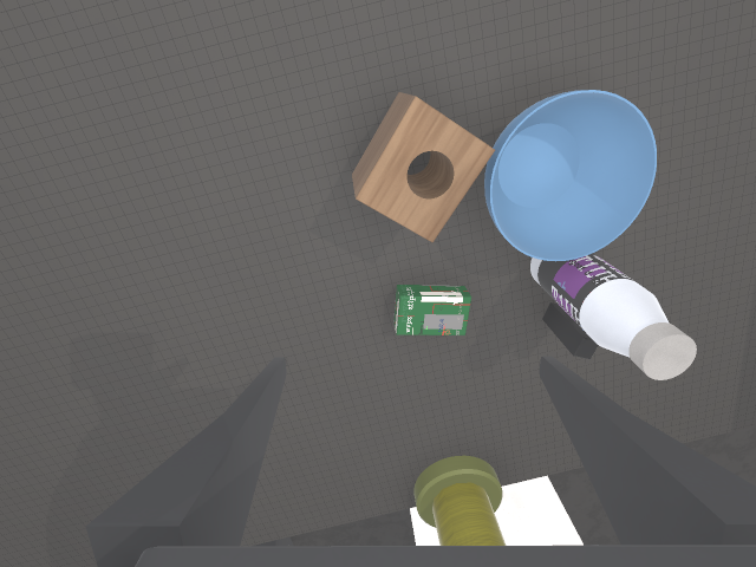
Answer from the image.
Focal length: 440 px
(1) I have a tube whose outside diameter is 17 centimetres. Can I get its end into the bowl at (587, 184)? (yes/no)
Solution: no
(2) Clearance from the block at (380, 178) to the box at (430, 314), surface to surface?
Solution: 6 centimetres
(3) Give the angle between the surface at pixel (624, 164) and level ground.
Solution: 70°
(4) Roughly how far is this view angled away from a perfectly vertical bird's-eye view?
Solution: 26°
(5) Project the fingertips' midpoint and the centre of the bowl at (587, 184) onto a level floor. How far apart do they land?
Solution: 13 centimetres
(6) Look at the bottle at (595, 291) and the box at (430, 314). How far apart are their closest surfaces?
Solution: 6 centimetres
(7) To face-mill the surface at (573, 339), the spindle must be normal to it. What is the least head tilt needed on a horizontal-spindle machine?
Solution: 0°
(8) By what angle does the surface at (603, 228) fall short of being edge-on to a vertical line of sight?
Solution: 11°
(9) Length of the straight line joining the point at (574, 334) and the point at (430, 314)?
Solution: 11 centimetres
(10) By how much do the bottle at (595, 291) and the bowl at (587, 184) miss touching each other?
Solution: 1 centimetre
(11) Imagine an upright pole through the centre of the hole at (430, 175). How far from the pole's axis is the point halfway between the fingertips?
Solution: 4 centimetres
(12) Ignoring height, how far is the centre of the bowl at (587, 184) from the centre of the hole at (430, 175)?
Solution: 9 centimetres
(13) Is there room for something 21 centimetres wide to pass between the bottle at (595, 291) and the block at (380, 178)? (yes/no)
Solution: no
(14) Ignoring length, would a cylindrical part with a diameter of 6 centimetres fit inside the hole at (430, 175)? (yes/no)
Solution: no
